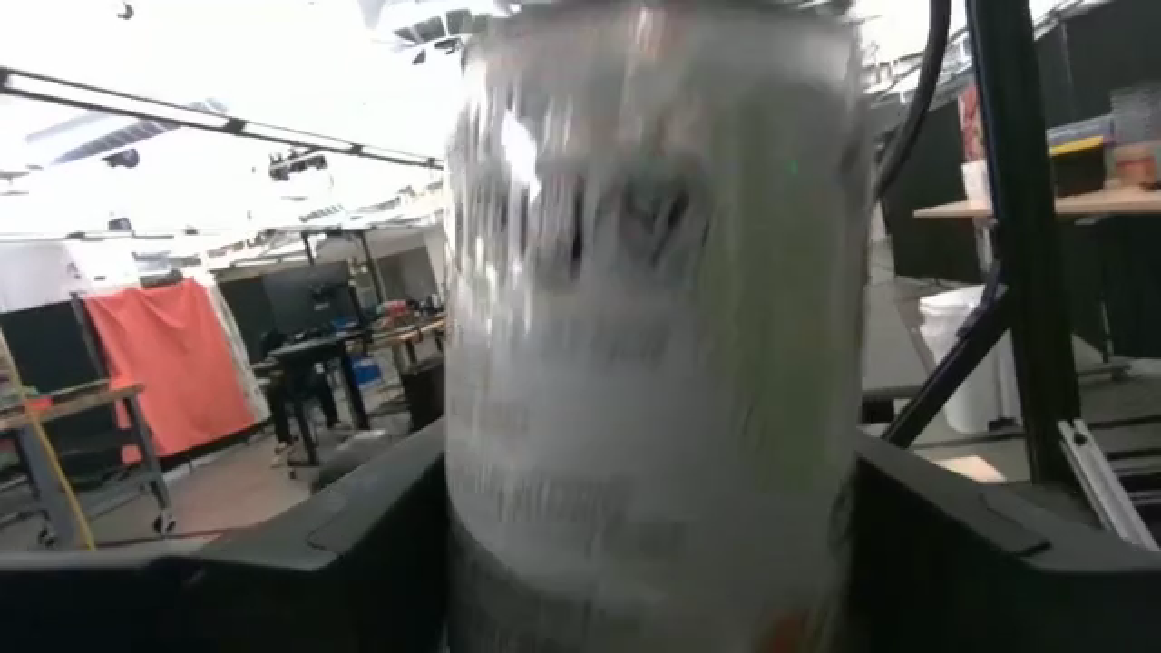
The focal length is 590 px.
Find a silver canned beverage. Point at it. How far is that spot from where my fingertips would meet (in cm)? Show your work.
Where the fingertips would meet: pixel (640, 434), depth ≈ 11.0 cm
Silver canned beverage: pixel (659, 164), depth ≈ 6.6 cm
Ahead = object depth - fingertip depth = 6.6 - 11.0 = -4.4 cm
Right of the fingertips ≈ -0.2 cm
Down from the fingertips ≈ -3.8 cm
Total distance = √(ahead² + right² + down²) = √((-4.4)² + (-0.2)² + (-3.8)²) = 5.8 cm
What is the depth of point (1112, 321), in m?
3.258
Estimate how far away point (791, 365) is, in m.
0.072
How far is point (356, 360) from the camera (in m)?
4.592
